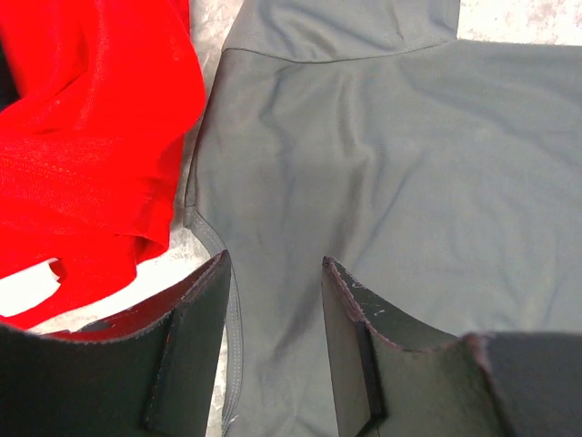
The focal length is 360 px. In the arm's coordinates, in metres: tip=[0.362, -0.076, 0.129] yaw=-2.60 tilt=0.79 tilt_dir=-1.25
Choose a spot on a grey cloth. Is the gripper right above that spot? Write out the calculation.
Grey cloth: pixel (388, 146)
Where the gripper would land: (249, 227)
Gap right in the image ≈ 0.107 m
Gap up in the image ≈ 0.062 m
Image right, in the arm's axes = (cos(yaw), sin(yaw)) = (cos(-2.60), sin(-2.60)) = (-0.857, -0.516)
Image up, in the arm's axes = (-sin(yaw), cos(yaw)) = (0.516, -0.857)
Move = gap right * image right + gap up * image up = 0.107 * (-0.857, -0.516) + 0.062 * (0.516, -0.857) = (-0.060, -0.108) m
Goal = tip + move = (0.362, -0.076) + (-0.060, -0.108) = (0.302, -0.184) m
Distance to move = sqrt((-0.060)^2 + (-0.108)^2) = 0.124 m
Lined up (within 0.02 m)? 0.124 >= 0.02, so no
